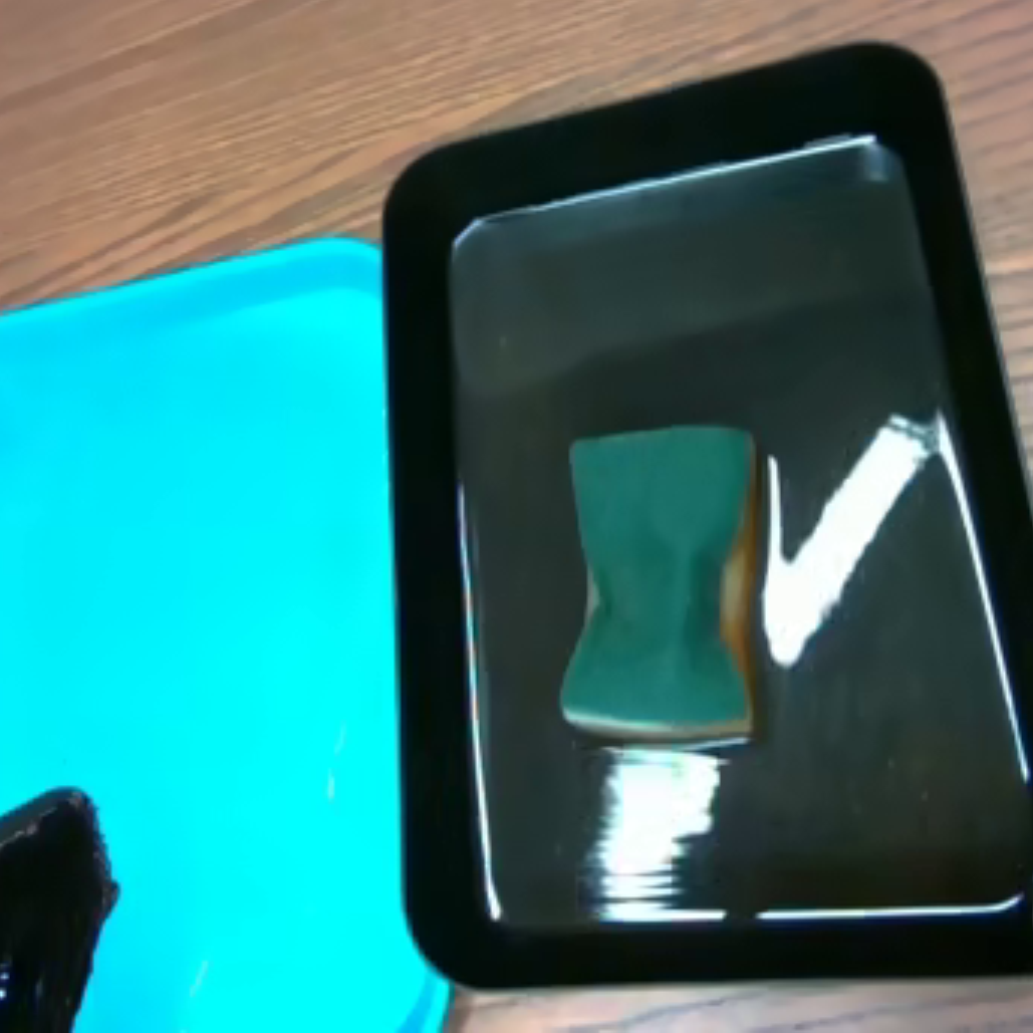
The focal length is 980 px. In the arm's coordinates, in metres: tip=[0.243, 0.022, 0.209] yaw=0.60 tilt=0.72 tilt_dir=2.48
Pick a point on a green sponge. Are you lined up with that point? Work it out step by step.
Green sponge: pixel (667, 480)
Where the gripper would land if lowered straight down: (753, 774)
Error right in the picture: about -0.021 m
Error up in the picture: about 0.087 m
Picture right, in the arm's axes = (cos(yaw), sin(yaw)) = (cos(0.60), sin(0.60)) = (0.825, 0.565)
Picture up, in the arm's axes = (-sin(yaw), cos(yaw)) = (-0.565, 0.825)
Move = error right * picture right + error up * picture up = -0.021 * (0.825, 0.565) + 0.087 * (-0.565, 0.825) = (-0.066, 0.060) m
Goal = tip + move = (0.243, 0.022) + (-0.066, 0.060) = (0.177, 0.082) m
Length of the move = sqrt((-0.066)^2 + 0.060^2) = 0.089 m
Lined up (within 0.02 m)? 0.089 >= 0.02, so no
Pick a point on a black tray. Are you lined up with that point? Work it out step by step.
Black tray: pixel (685, 254)
Where the gripper would land if lowered straight down: (753, 774)
Error right in the picture: about -0.017 m
Error up in the picture: about 0.177 m
Picture right, in the arm's axes = (cos(yaw), sin(yaw)) = (cos(0.60), sin(0.60)) = (0.825, 0.565)
Picture up, in the arm's axes = (-sin(yaw), cos(yaw)) = (-0.565, 0.825)
Move = error right * picture right + error up * picture up = -0.017 * (0.825, 0.565) + 0.177 * (-0.565, 0.825) = (-0.114, 0.136) m
Goal = tip + move = (0.243, 0.022) + (-0.114, 0.136) = (0.129, 0.158) m
Length of the move = sqrt((-0.114)^2 + 0.136^2) = 0.177 m
Lined up (within 0.02 m)? 0.177 >= 0.02, so no
